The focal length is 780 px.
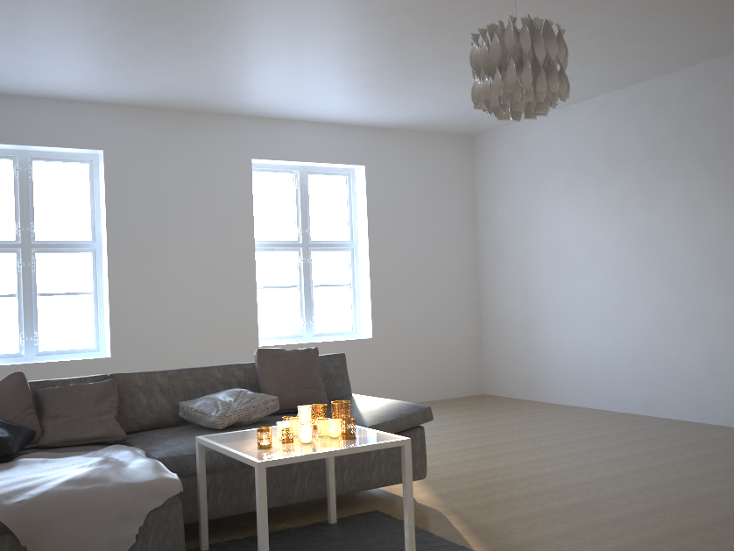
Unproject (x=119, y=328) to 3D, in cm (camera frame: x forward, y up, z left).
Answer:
(643, -44, 205)

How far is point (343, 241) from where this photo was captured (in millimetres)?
7813

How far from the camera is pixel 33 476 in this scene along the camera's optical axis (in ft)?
9.85

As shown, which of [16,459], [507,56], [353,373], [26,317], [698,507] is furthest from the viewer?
[353,373]

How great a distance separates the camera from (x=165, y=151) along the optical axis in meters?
6.70

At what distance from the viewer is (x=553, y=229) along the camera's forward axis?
7.41 metres

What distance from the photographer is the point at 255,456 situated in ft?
9.65

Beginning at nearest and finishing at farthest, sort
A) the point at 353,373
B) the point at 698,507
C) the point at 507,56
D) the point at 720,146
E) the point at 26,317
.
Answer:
the point at 507,56 < the point at 698,507 < the point at 720,146 < the point at 26,317 < the point at 353,373

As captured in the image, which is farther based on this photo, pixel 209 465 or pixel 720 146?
pixel 720 146

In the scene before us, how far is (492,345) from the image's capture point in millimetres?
8212

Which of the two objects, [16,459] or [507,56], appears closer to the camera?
[507,56]

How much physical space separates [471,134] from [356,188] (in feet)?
4.76

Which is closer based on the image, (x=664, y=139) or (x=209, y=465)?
(x=209, y=465)

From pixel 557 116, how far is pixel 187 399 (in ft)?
15.2

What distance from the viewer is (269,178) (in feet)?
24.5

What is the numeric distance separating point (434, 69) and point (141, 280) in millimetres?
2969

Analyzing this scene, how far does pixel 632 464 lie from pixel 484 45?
9.99 feet

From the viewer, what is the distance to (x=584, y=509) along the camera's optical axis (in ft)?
12.5

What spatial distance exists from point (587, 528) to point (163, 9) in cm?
357

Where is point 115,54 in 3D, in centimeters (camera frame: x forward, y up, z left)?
(523, 148, 169)

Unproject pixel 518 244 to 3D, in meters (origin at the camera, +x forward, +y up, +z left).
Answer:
(7.84, 0.31, -1.53)

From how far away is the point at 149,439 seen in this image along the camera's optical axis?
392 centimetres

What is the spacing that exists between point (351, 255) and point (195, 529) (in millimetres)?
4398
